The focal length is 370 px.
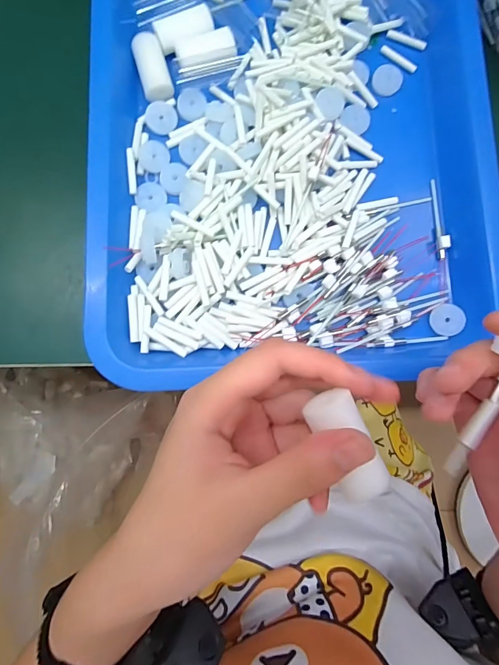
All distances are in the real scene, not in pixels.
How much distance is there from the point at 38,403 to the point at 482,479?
2.580 ft

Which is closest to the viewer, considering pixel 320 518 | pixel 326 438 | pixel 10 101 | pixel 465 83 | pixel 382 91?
pixel 326 438

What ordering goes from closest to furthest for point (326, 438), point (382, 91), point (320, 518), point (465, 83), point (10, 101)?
point (326, 438), point (465, 83), point (382, 91), point (320, 518), point (10, 101)

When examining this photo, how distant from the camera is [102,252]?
217 mm

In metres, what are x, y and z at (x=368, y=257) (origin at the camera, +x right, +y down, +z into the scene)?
(0.081, -0.052, 0.244)

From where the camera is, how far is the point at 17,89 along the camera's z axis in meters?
0.574

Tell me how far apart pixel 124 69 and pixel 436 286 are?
0.865 feet

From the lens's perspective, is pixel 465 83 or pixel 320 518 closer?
pixel 465 83

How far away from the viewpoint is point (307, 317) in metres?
0.244

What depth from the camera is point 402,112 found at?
0.258 m

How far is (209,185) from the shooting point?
0.230 metres

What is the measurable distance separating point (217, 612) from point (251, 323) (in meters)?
0.260

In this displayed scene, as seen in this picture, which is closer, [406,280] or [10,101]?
[406,280]

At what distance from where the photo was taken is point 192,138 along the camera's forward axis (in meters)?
0.244

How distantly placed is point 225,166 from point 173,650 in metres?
0.297

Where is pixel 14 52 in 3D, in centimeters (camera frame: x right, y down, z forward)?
(-36.3, -43.6, 52.9)

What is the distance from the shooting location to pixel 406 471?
0.415m

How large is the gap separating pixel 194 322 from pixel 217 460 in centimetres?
10.3

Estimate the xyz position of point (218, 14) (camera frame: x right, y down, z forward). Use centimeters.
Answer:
(-2.2, -22.6, 23.9)

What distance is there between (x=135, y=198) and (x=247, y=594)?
0.334 meters

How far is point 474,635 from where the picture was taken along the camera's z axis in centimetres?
25.7

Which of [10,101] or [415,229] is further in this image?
[10,101]

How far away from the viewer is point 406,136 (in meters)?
0.256
